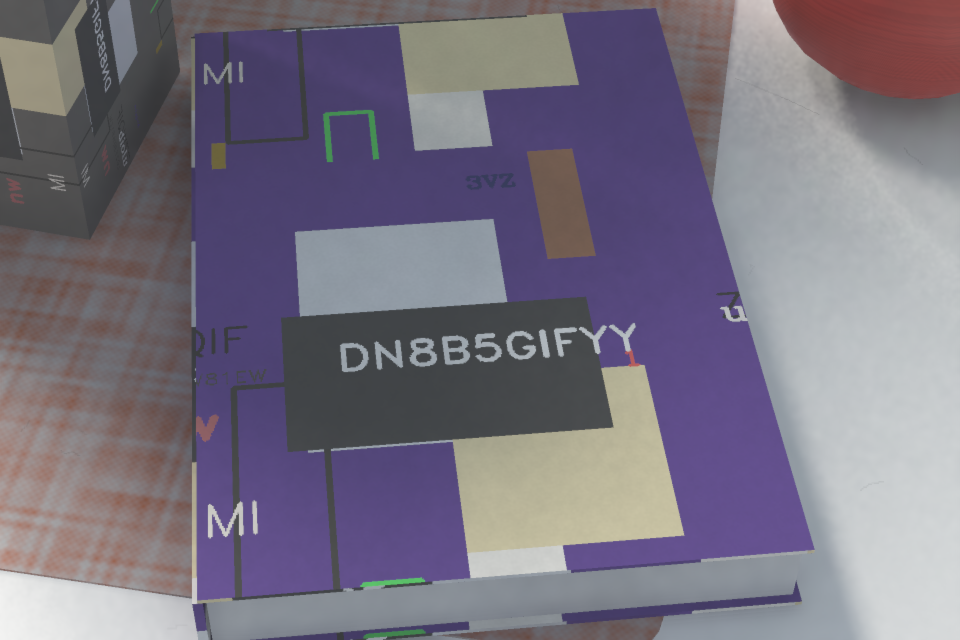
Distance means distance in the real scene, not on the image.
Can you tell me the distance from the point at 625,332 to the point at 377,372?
55 millimetres

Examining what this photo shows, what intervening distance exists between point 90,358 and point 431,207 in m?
0.086

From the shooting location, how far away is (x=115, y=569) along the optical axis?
375mm

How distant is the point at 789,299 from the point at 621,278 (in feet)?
0.157

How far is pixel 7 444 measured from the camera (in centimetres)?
39.8

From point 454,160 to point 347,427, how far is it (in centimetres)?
8.7

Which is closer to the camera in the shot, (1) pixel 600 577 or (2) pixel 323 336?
(1) pixel 600 577

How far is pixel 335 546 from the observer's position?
35.7 cm

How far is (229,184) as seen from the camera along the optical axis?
0.430 metres

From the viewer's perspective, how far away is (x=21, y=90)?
411 millimetres

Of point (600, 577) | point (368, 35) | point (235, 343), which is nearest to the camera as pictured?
point (600, 577)

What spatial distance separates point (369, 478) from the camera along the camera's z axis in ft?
1.211

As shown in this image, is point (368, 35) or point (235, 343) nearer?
point (235, 343)

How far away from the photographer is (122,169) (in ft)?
1.496

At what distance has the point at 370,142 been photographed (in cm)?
44.1

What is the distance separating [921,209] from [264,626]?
201mm

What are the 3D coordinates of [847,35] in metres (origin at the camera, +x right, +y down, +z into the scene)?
(0.091, -0.070, 0.451)

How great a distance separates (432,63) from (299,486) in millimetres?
139

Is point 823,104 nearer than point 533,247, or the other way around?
point 533,247

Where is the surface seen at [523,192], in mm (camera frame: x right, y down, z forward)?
(10, -30, 429)

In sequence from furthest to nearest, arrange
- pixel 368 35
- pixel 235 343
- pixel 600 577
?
pixel 368 35 > pixel 235 343 > pixel 600 577

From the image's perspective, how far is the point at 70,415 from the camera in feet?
1.325

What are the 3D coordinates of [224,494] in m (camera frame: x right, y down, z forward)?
(-0.051, 0.035, 0.366)
